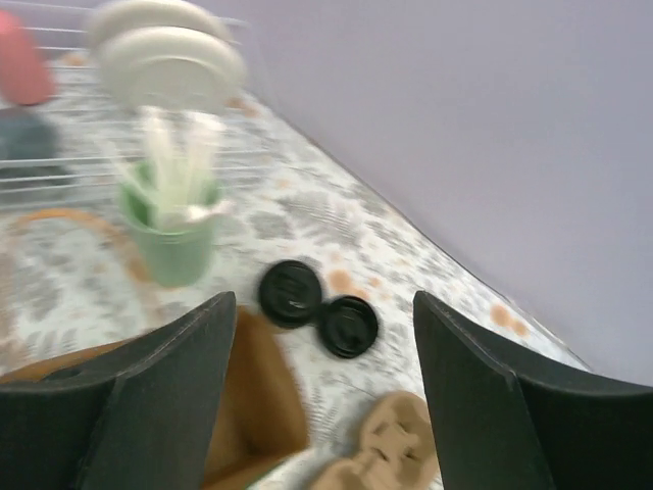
Query: After mirroring the image horizontally, which of the two has the smaller x coordinate, the lid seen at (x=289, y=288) or the brown pulp cup carrier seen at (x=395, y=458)?
Result: the brown pulp cup carrier
Query: If the lid shifted slightly left in the frame, would the horizontal distance between the lid and the brown pulp cup carrier shrink?
Result: no
Query: To drag a selection box from the center of the brown pulp cup carrier to the center of the lid in top-origin pixel coordinates, would the y displacement be negative or positive?
Result: negative
